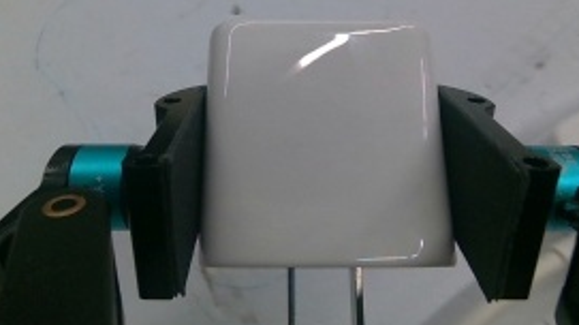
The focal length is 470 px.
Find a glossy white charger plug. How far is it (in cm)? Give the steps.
Location: (325, 187)
Edge pixels: (206, 188), (445, 188)
Size in the image = 445 - 206 = 239 px
Real size ≈ 4.8 cm
Distance from the camera = focal length * real size / size in the image = 470 * 4.8 / 239 = 9.4 cm
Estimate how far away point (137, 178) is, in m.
0.073
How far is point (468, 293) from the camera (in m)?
0.176
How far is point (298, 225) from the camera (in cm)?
8.9
